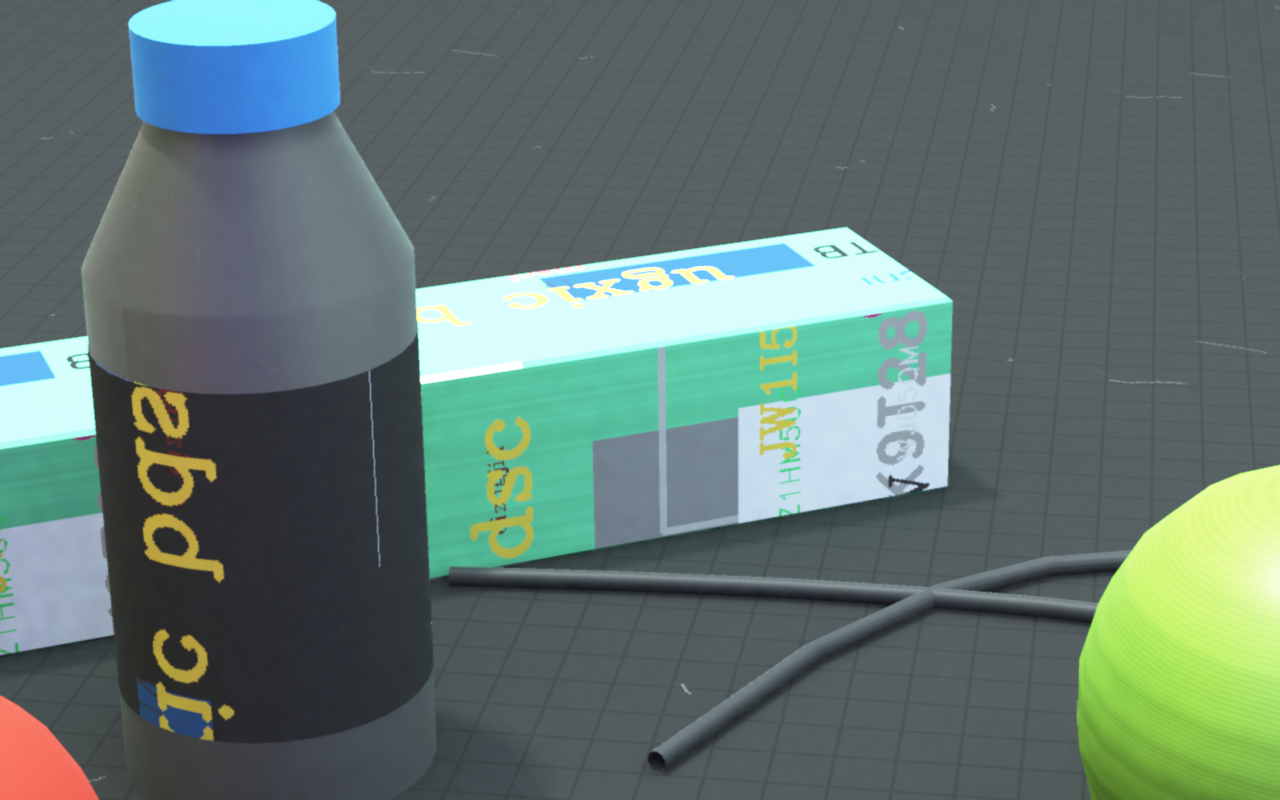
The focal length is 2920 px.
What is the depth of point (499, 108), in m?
0.810
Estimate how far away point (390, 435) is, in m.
0.436
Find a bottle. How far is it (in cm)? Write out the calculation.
Location: (259, 424)
Edges: (93, 410), (420, 392)
Size in pixels = √((420 − 93)² + (410 − 392)²) = 327 px
Physical size ≈ 4.9 cm
Distance from the camera = focal length × physical size ÷ size in pixels = 2920 × 4.9 ÷ 327 = 43.8 cm
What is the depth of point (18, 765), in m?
0.353
